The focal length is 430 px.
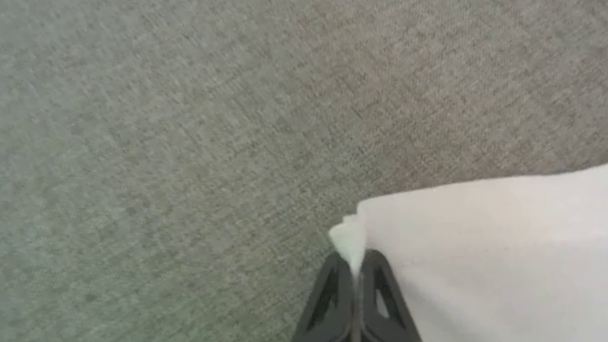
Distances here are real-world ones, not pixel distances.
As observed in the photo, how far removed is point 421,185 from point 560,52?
0.064 meters

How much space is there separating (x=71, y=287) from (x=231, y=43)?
0.078 meters

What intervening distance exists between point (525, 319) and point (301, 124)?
0.078m

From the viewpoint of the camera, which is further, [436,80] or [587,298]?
[436,80]

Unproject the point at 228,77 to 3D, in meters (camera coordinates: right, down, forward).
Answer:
(-0.021, -0.027, 0.129)

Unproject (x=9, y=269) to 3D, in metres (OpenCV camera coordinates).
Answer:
(-0.072, 0.024, 0.114)

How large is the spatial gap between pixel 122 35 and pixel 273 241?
0.077 m

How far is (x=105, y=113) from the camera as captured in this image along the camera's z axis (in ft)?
0.416

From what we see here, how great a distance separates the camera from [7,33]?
139 mm

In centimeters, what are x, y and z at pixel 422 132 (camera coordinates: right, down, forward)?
(3.3, -1.1, 11.9)

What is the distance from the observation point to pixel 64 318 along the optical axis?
10.9 cm

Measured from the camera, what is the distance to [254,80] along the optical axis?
0.129m

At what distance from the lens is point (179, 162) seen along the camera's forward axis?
0.396 ft

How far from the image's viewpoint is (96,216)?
117 mm

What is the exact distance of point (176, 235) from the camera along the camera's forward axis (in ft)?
0.373

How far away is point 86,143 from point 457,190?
10.0 centimetres

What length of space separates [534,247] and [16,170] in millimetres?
136

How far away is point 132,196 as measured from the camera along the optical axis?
0.118 m

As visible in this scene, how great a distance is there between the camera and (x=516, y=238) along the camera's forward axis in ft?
0.342

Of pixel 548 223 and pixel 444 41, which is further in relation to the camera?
pixel 444 41
